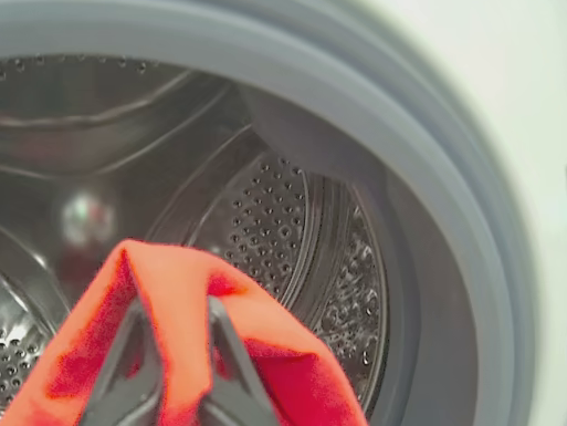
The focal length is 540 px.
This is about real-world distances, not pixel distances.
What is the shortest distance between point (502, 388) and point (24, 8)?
0.17 m

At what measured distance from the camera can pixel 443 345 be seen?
191mm

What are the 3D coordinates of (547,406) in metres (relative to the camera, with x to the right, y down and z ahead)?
(0.084, 0.063, 0.190)

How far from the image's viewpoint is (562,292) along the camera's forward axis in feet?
0.58

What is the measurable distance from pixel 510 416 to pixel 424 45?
11.7cm

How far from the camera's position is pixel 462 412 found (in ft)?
0.63

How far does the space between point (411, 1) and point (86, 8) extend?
0.242ft

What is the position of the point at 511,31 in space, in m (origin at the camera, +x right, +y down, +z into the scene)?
(0.055, -0.044, 0.142)

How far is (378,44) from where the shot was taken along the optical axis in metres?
0.13

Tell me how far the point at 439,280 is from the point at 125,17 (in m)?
0.12

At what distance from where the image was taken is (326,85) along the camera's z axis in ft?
0.43

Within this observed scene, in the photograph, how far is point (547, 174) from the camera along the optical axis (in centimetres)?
16.0

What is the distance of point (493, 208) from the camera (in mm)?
155

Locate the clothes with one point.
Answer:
[319, 409]

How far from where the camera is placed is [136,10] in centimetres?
11.4
